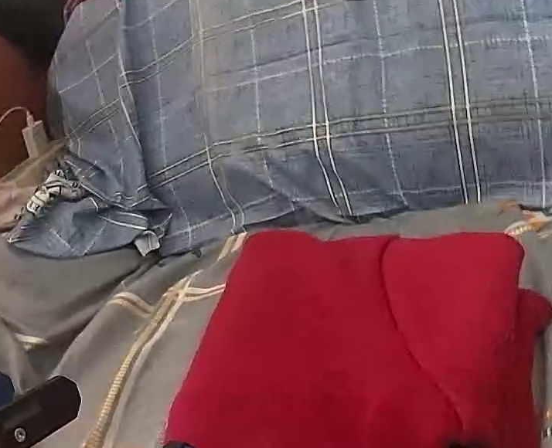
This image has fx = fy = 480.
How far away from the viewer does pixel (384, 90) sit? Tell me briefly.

52.1 cm from the camera.

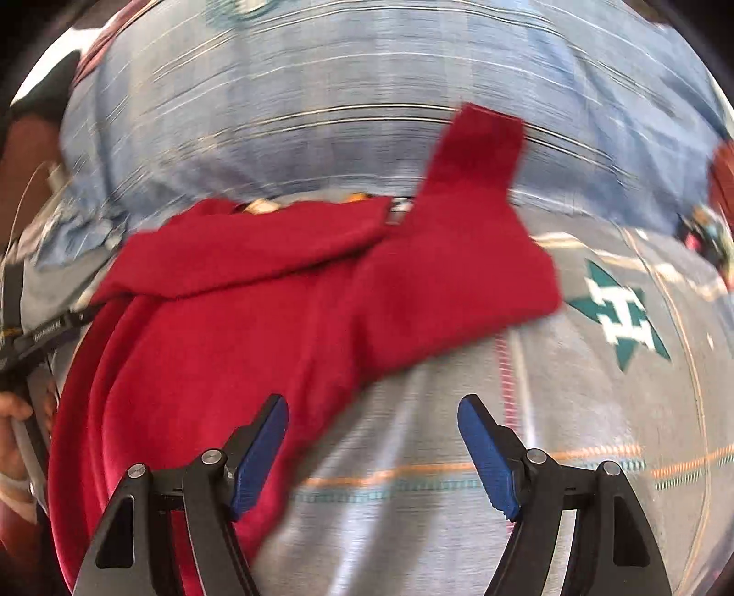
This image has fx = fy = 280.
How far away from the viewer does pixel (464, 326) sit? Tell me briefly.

16.5 cm from the camera.

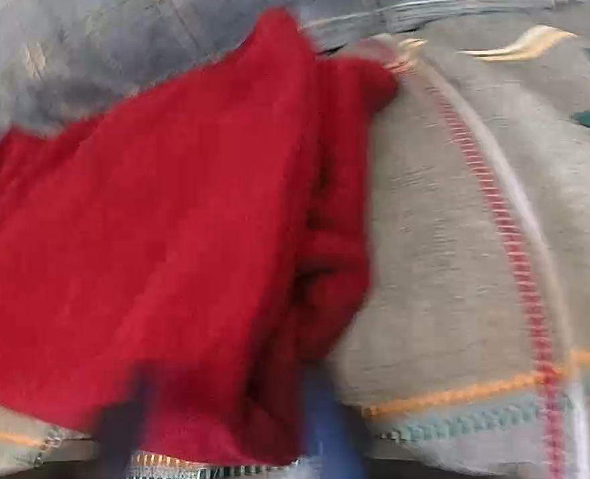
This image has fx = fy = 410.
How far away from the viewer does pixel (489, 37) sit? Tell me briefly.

23.6 cm from the camera.

